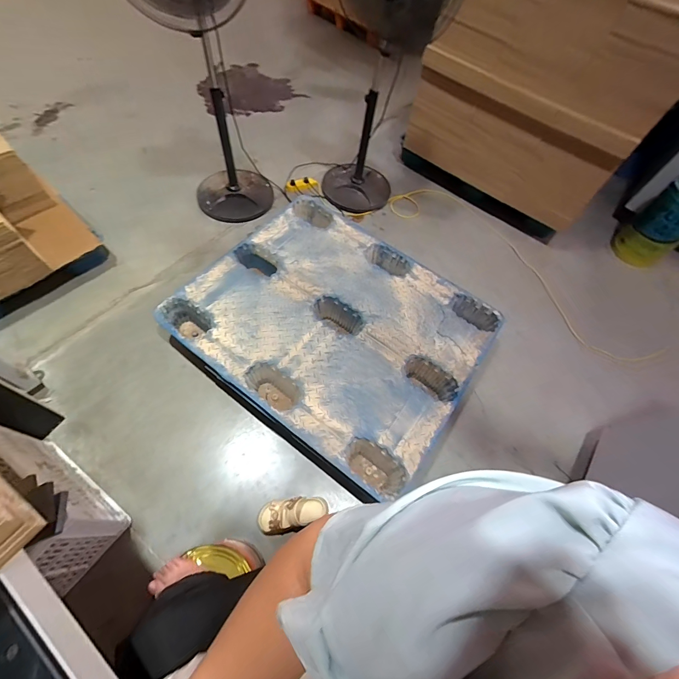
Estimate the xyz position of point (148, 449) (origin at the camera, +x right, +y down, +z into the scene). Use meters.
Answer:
(-0.713, 0.411, 1.246)

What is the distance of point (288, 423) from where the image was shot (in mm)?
1158

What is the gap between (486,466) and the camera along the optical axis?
50.71 inches

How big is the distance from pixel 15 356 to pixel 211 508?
3.067 ft

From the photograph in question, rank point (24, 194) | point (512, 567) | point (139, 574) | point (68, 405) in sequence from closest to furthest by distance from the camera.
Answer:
point (512, 567)
point (139, 574)
point (68, 405)
point (24, 194)

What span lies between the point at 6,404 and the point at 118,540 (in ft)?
1.819

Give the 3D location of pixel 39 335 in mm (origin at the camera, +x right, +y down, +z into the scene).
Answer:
(-1191, -14, 1329)

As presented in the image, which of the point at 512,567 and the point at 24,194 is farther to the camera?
the point at 24,194

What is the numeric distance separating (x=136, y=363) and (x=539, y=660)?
1568 mm

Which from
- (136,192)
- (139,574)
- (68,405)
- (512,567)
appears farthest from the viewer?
(136,192)

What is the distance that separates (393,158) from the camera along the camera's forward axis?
6.943ft

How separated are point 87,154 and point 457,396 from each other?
7.548 feet

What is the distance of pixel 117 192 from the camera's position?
180.2cm

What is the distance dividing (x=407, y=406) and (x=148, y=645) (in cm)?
92.8

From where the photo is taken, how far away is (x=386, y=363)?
129.9 cm

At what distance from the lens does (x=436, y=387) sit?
136.1 cm

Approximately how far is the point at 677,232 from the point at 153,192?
2.363m

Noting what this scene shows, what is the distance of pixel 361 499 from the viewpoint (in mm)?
1189

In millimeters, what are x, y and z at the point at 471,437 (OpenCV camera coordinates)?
(520, 386, 1321)

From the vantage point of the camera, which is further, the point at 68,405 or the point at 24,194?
the point at 24,194

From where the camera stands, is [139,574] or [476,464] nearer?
[139,574]

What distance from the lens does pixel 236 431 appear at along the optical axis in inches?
51.61

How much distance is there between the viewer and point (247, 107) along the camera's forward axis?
2.266 meters
